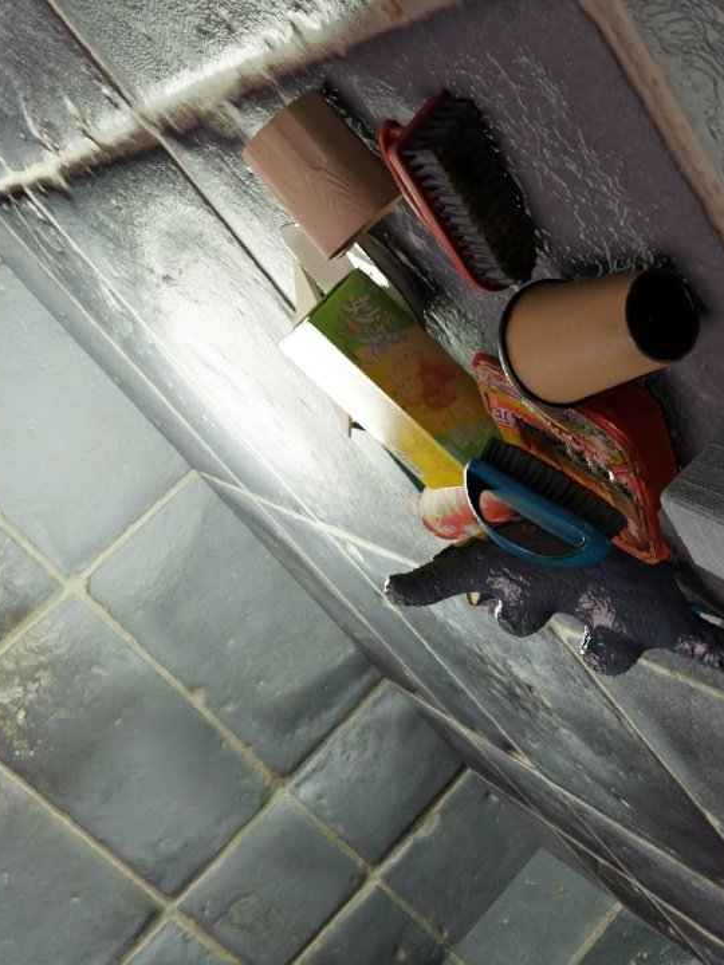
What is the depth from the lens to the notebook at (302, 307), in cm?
132.4
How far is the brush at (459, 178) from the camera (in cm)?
85.1
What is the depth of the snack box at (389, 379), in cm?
112.0
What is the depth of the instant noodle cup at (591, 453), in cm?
98.0
